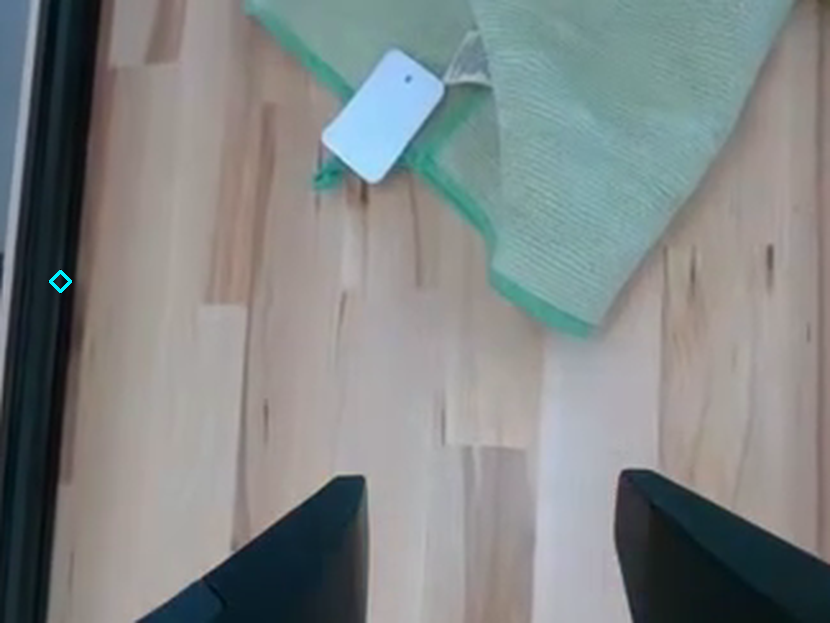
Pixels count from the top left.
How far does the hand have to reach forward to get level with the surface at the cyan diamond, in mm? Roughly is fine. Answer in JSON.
{"value_mm": 281}

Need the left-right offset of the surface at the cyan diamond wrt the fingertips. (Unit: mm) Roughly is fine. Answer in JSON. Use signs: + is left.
{"left_mm": 176}

